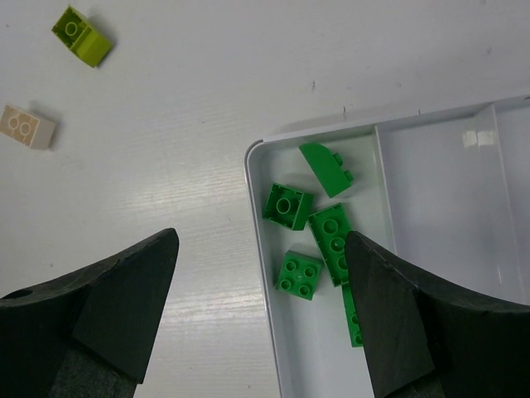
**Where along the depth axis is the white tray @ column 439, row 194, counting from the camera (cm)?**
Roughly 26.3 cm from the viewpoint.

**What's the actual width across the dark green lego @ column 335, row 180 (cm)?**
I'd say 2.4 cm.

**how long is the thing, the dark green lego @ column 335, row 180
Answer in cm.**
Approximately 4.3 cm.

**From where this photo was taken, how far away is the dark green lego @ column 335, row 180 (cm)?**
25.0 cm or so.

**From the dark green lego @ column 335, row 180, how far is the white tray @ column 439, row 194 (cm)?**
8.9 cm or so.

